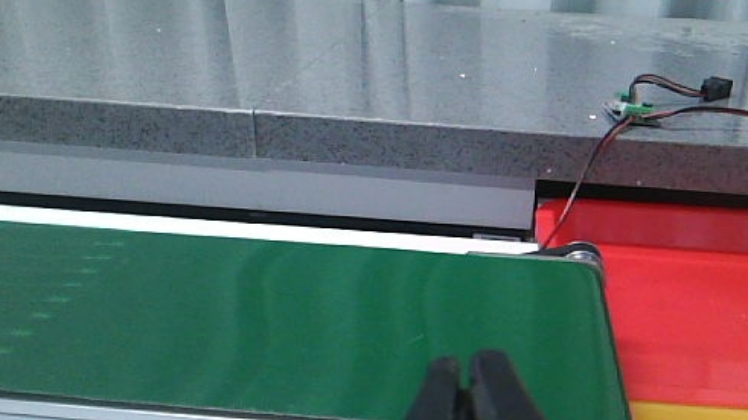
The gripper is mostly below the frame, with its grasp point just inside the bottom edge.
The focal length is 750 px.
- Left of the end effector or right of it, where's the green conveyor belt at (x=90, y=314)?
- left
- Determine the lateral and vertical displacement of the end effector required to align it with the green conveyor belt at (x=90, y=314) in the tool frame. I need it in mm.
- 179 mm left / 101 mm down
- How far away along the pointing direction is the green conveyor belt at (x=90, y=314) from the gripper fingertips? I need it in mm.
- 218 mm
